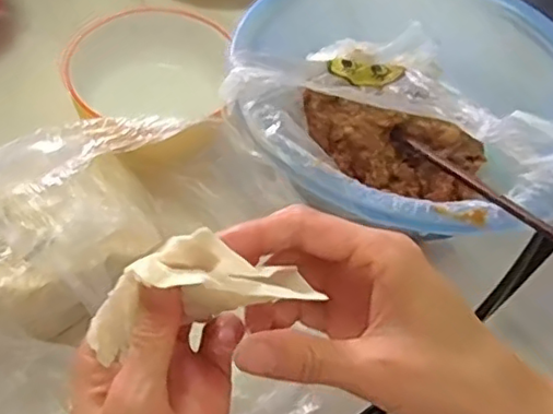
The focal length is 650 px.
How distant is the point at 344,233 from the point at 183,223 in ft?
0.623

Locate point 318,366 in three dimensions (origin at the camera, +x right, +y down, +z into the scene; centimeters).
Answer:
(1.5, 6.2, 26.0)

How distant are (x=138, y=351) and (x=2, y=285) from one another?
0.108 metres

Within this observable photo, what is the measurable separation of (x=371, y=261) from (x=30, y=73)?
0.372m

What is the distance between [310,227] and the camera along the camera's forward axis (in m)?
0.287

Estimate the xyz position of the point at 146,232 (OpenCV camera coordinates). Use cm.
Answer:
(-8.1, 1.5, 39.7)

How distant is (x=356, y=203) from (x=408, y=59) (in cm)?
19.3

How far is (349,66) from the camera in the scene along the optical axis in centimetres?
48.7

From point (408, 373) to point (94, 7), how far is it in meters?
0.450

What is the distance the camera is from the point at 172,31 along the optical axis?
1.689ft

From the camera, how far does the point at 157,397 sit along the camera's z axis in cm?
25.4

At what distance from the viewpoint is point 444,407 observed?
261mm

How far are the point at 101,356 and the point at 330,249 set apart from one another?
0.351 feet

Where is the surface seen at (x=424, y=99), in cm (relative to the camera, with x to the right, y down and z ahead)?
(9.8, -7.3, 45.3)

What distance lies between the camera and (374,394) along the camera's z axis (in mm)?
261

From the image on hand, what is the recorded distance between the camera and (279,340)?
260 mm

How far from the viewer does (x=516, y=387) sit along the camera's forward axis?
269mm

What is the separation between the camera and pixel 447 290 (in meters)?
0.276
